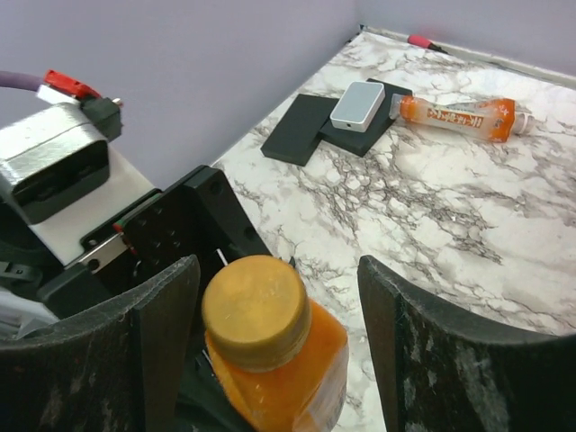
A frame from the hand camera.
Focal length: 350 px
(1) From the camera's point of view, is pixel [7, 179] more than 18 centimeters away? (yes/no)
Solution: No
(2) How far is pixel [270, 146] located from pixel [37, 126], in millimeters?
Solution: About 574 millimeters
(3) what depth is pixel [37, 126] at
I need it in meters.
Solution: About 0.140 meters
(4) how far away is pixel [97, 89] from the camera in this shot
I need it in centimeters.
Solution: About 59.5 centimeters
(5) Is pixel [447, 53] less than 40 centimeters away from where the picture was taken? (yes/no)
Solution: No
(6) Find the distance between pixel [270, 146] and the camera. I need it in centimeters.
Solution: About 70.0 centimeters
